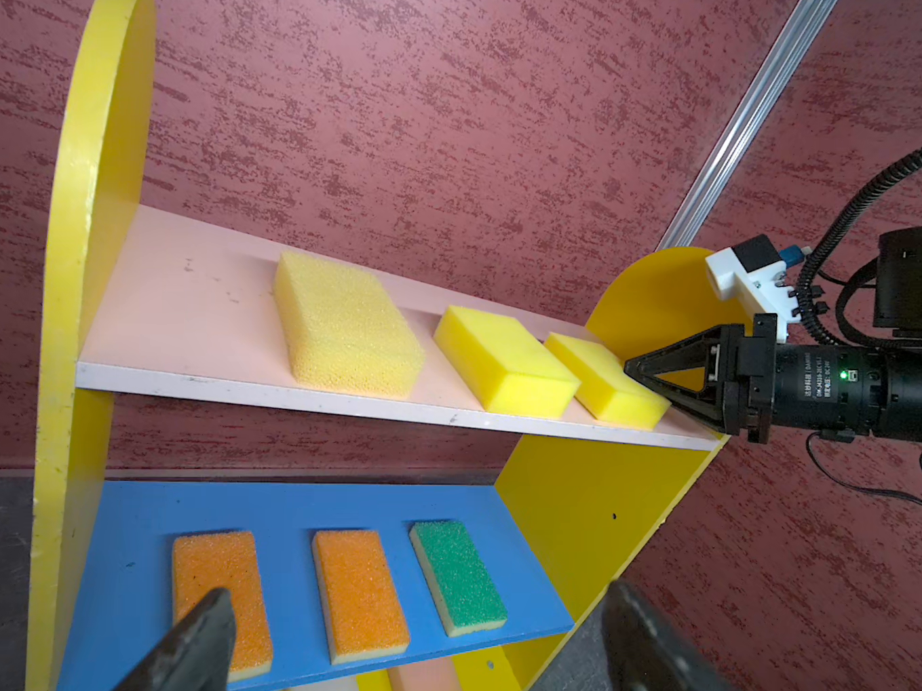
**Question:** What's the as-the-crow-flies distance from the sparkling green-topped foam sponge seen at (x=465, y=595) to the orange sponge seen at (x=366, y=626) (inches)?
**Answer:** It comes to 4.7 in.

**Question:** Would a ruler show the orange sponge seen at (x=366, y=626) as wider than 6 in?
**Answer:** Nope.

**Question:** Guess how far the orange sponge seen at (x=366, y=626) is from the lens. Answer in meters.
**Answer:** Depth: 0.410 m.

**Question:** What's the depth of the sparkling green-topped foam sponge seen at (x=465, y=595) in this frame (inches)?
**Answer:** It's 18.9 in away.

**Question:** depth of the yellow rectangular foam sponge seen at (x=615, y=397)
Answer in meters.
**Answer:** I'd estimate 0.342 m.

